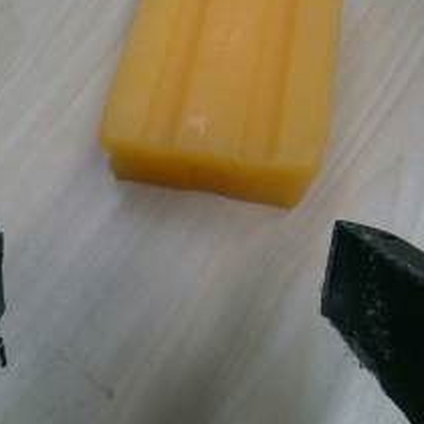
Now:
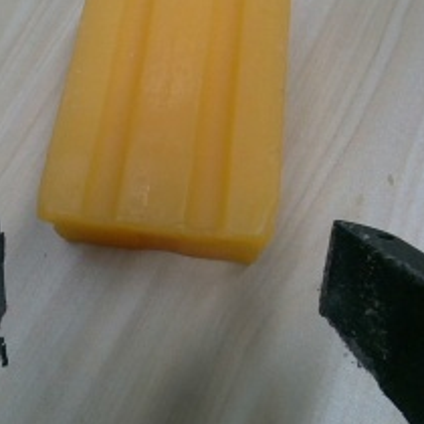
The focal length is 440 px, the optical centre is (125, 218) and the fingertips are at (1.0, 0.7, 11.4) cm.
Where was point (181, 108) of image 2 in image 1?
[239, 54]
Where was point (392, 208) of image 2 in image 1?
out of view
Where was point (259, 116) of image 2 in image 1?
[313, 62]
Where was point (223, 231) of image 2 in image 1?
[274, 160]
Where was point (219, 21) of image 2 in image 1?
out of view
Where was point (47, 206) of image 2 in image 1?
[109, 131]
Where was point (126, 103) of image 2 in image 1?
[187, 49]
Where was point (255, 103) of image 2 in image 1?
[310, 52]
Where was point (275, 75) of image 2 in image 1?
[330, 28]
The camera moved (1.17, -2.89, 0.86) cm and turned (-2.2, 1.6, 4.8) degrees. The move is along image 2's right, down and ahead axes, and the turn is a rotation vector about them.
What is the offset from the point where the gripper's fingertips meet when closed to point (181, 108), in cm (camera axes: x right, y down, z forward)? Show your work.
Match in image 1: (239, 54)
Lens distortion: small
Corrected for the turn = (239, 54) rotated by (2.2, -1.6, -4.8) degrees = (213, 27)
Parallax in y = 27 - 108 = -81 px
Pixels from centre = 27 - 218 = -191 px
Depth = (focal length * move down - pixels from centre * move ahead) / parallax = (440 * (-2.89) - (-191) * 0.86) / (-81) = (-1271.6 - (-164.26)) / (-81) = -1107.34 / (-81) = 13.7 cm
Right of the camera = (x - centre x) * depth / focal length = (181 - 125) * 13.7 / 440 = 1.7 cm
Down from the camera = (y - centre y) * depth / focal length = (108 - 218) * 13.7 / 440 = -3.4 cm
From the fingertips = (right, down, depth) - fingertips = (1.7, -3.4, 13.7) - (1.0, 0.7, 11.4) = (0.7, -4.1, 2.3) cm
Between the fingers? no
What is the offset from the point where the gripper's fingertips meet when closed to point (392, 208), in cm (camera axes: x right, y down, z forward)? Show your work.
Match in image 1: out of view, so can't triangulate
Depth by eye ~ 14.6 cm
Right of the camera = (x - centre x) * depth / focal length = (392 - 125) * 14.6 / 440 = 8.9 cm
Down from the camera = (y - centre y) * depth / focal length = (208 - 218) * 14.6 / 440 = -0.3 cm
From the fingertips = (right, down, depth) - fingertips = (8.9, -0.3, 14.6) - (1.0, 0.7, 11.4) = (7.9, -1.0, 3.2) cm
Between the fingers? no
